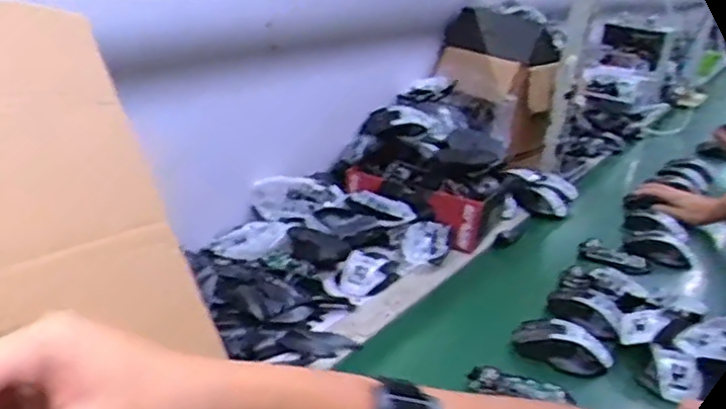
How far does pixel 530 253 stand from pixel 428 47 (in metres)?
0.431

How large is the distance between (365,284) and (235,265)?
186mm

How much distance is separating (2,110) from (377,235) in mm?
680

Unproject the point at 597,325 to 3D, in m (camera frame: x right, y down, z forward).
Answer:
(0.301, 0.155, 0.897)

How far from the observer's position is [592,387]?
80.7 cm

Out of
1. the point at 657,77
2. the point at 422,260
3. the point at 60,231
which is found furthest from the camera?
the point at 657,77

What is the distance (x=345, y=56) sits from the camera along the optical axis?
1.256 meters

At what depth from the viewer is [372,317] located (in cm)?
90.2

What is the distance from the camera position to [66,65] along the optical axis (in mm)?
506

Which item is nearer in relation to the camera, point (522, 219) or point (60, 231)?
point (60, 231)

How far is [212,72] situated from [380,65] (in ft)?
1.007

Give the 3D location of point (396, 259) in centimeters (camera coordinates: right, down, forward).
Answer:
(5.0, 8.1, 102.9)

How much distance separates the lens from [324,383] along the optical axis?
1.157 ft

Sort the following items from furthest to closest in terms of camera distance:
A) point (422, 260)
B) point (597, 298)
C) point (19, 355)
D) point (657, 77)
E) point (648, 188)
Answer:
point (657, 77)
point (648, 188)
point (422, 260)
point (597, 298)
point (19, 355)

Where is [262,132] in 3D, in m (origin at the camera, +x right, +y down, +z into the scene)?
(-0.205, -0.147, 1.418)

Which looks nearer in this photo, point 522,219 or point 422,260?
point 422,260

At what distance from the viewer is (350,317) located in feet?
2.929

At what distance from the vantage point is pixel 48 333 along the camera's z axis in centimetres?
29.7

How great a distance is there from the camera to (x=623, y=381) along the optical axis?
2.678 feet

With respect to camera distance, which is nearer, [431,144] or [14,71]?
[14,71]

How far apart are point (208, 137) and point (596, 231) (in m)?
0.780

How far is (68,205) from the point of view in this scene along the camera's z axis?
47.9 cm

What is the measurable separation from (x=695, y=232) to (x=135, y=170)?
43.15 inches
